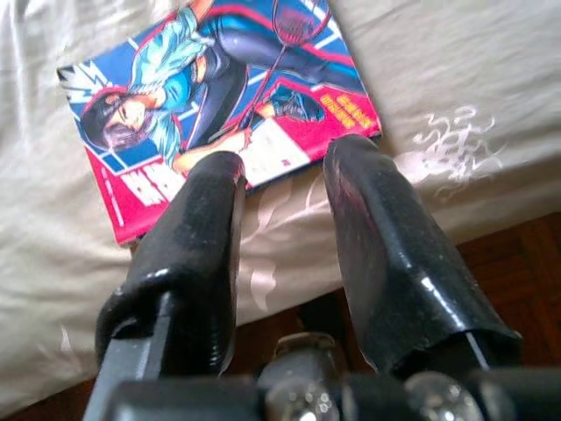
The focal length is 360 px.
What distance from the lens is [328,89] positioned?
24.5 cm

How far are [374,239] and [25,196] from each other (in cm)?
33.7

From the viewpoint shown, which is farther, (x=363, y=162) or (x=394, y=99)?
(x=394, y=99)

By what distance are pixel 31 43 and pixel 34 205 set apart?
0.143m

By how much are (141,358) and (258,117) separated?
21.3 centimetres

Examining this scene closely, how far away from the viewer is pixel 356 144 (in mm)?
86

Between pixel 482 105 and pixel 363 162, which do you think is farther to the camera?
pixel 482 105

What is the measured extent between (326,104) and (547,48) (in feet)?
0.487

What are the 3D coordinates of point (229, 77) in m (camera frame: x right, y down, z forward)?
(-0.036, -0.098, 0.262)

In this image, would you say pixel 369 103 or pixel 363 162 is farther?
pixel 369 103

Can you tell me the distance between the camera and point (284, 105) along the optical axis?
25.1 cm

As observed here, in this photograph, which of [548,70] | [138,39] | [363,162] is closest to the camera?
[363,162]

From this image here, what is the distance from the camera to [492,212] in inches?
9.78

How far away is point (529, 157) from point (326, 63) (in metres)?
0.153

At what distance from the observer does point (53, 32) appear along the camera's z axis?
305mm

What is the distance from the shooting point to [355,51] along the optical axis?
25.6 centimetres

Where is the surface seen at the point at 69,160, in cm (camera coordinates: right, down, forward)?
(-17.6, -4.1, 29.8)

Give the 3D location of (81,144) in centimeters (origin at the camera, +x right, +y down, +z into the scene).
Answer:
(-16.6, -5.4, 29.7)

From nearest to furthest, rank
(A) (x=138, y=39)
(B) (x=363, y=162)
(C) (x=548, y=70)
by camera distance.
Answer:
(B) (x=363, y=162) < (C) (x=548, y=70) < (A) (x=138, y=39)

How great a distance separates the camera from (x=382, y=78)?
0.823 feet

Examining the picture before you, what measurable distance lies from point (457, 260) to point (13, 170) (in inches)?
14.26

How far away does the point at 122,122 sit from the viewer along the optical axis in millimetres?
282

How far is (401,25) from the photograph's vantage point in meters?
0.250
